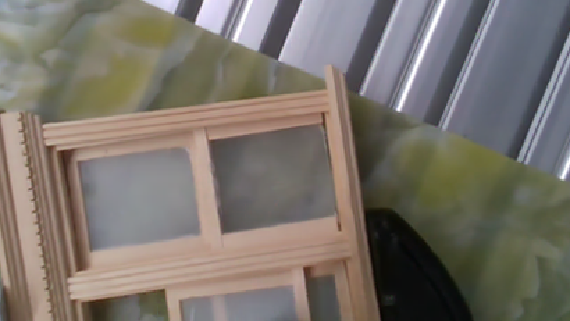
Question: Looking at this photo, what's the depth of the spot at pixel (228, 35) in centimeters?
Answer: 27.6

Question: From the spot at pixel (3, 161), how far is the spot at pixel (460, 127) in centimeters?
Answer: 19.2

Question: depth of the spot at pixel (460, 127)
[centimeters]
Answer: 27.8

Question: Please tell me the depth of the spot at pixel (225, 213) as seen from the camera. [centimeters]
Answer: 27.0

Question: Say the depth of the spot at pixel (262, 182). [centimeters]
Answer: 27.1

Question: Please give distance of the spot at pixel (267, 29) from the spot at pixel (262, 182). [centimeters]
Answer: 6.7

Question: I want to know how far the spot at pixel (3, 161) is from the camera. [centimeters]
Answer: 25.2

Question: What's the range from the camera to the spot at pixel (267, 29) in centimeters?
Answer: 27.6

